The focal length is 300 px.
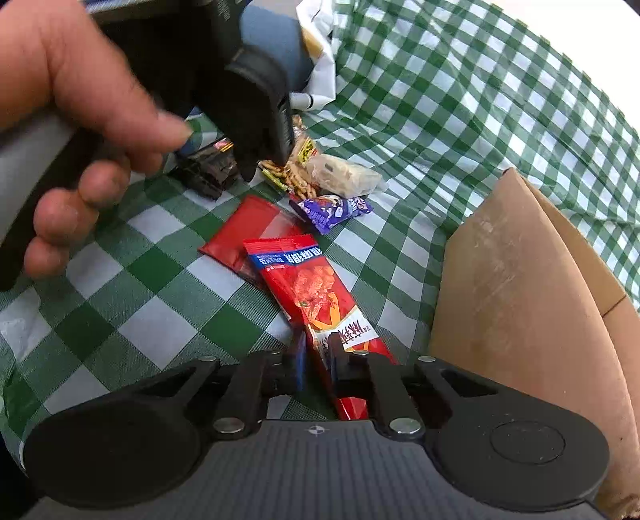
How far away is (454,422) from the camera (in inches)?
2.13

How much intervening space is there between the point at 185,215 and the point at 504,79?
0.594 metres

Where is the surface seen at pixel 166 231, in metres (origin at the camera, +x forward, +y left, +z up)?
(0.185, 0.103, 0.025)

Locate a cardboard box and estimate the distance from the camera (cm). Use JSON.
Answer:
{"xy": [529, 288], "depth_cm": 13.1}

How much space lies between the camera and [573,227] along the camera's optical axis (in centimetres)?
25.9

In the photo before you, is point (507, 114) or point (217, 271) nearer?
point (217, 271)

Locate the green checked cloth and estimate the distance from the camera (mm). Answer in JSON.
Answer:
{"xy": [460, 87], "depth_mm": 410}

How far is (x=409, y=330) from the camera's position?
22.2cm

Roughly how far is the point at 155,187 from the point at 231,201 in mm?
65

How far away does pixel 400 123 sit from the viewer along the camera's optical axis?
1.637ft

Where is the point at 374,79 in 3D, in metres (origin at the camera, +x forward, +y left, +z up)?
(0.466, -0.105, 0.348)

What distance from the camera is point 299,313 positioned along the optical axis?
0.510 feet

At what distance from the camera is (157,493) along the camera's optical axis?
0.033 m

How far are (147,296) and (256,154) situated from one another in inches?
4.27

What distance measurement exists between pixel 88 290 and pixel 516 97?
0.674 meters

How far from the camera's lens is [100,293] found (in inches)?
5.28

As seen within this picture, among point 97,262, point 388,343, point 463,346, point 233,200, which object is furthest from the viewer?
point 233,200

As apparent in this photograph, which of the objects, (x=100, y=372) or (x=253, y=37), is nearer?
(x=100, y=372)

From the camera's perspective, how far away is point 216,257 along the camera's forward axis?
18.5 cm

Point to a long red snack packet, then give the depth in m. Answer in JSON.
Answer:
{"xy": [316, 288], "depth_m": 0.169}

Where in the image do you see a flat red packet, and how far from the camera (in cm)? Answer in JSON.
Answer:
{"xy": [249, 232], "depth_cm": 20.5}
